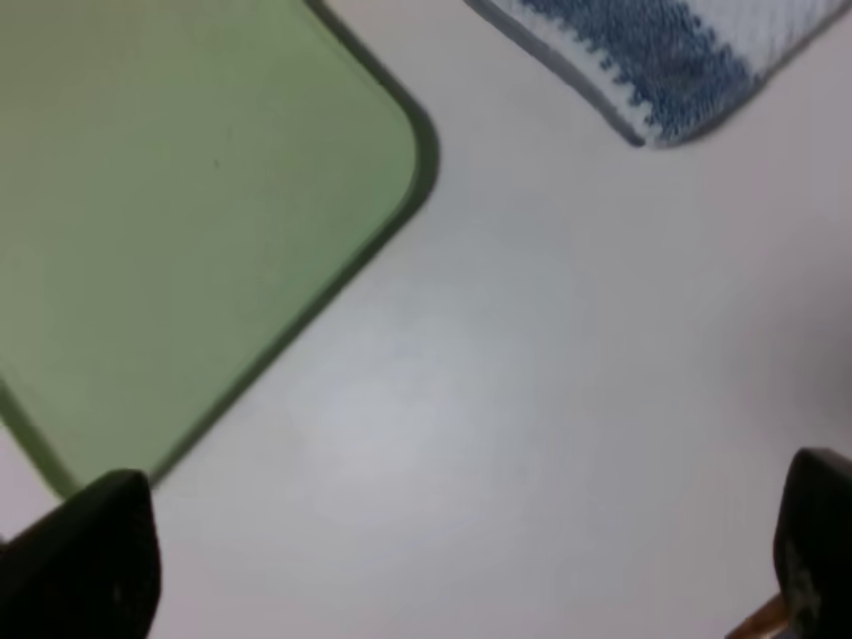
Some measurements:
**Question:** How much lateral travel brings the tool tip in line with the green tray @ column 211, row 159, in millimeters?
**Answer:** For the green tray @ column 211, row 159: 110mm left.

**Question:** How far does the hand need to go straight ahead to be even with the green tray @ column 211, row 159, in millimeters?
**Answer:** I'd say 295mm.

